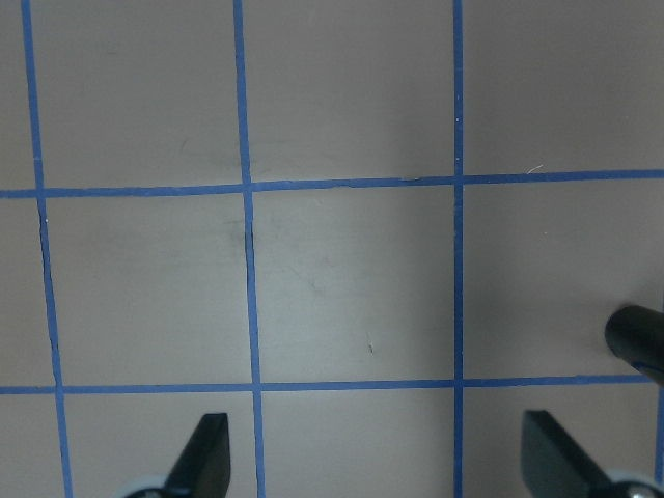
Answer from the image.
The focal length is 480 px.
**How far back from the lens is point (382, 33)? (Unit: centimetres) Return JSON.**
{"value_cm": 52.6}

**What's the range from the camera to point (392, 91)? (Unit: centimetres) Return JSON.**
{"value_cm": 53.3}

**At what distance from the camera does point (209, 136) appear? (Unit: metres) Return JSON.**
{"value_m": 0.542}

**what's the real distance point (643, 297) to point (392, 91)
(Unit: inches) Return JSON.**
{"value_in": 14.6}

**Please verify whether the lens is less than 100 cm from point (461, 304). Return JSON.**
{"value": true}

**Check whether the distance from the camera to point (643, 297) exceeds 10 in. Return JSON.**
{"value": true}

